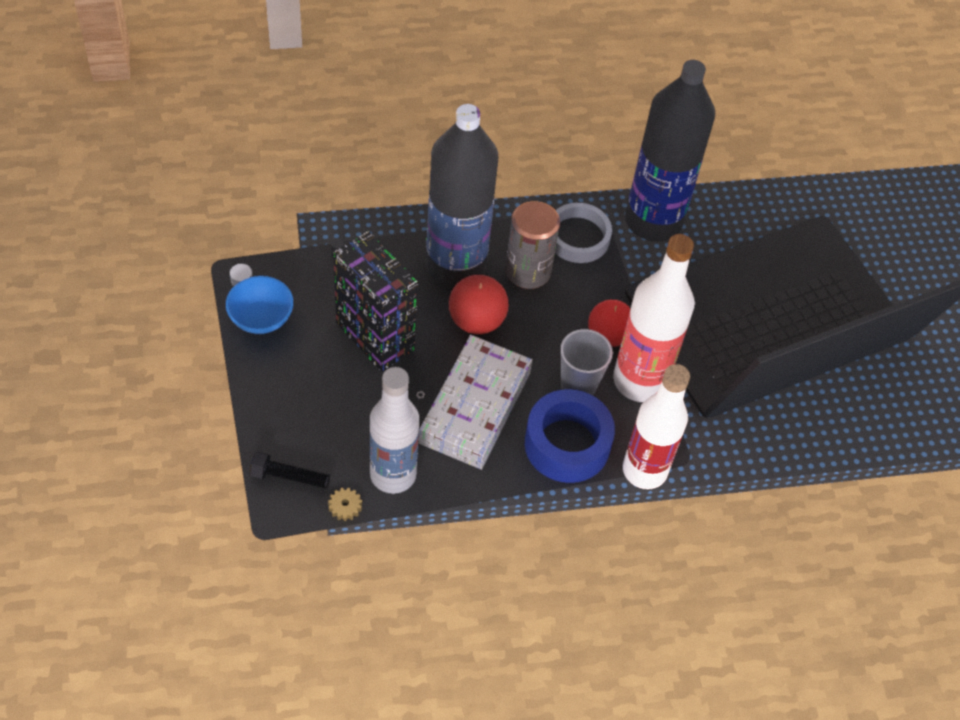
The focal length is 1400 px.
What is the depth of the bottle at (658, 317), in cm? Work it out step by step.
True size ≈ 7.3 cm
Endpoints: (631, 308), (686, 326)
Apparent size = sqrt((686 - 631)^2 + (326 - 308)^2) = 58 px
Depth = focal length * true size / apparent size = 1400 * 7.3 / 58 = 176.2 cm
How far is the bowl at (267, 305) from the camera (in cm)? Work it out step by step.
True size ≈ 9.0 cm
Endpoints: (226, 305), (292, 305)
Apparent size = 292 - 226 = 66 px
Depth = focal length * true size / apparent size = 1400 * 9.0 / 66 = 190.9 cm
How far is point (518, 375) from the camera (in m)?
1.868
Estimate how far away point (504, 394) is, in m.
1.850
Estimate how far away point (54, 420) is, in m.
2.642
